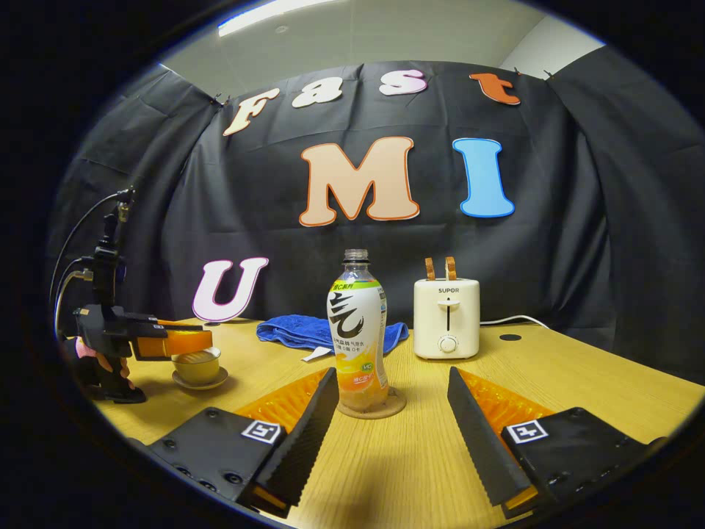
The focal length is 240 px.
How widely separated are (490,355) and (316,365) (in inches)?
13.66

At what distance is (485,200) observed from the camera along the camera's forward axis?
611 mm

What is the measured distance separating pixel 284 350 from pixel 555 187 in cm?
94.1

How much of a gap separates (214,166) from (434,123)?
98.5 cm

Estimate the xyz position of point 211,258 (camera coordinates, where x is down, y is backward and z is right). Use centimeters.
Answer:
(-3.0, -88.0, -60.9)

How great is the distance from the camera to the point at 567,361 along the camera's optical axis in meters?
0.262

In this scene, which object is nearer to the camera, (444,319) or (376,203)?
(444,319)

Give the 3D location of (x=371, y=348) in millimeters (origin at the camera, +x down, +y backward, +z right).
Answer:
(103, -241, 18)

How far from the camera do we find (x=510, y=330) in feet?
1.670

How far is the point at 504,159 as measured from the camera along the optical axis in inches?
23.27

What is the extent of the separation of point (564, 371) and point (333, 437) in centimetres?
37.6

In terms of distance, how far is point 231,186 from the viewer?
2.925 ft

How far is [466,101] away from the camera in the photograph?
0.638 metres

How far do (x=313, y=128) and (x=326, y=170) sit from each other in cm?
25.6

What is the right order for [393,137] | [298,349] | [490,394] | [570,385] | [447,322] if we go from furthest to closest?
1. [393,137]
2. [298,349]
3. [447,322]
4. [570,385]
5. [490,394]

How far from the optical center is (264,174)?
846 mm

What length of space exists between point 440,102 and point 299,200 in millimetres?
693

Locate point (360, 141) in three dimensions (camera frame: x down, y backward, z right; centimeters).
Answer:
(-50.0, -74.8, 0.9)

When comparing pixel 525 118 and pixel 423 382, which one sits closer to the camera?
pixel 423 382

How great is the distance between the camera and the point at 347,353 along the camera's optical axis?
0.790ft

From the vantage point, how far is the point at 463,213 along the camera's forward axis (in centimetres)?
64.3

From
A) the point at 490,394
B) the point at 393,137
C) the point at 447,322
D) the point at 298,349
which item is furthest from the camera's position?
the point at 393,137

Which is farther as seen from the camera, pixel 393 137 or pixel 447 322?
pixel 393 137
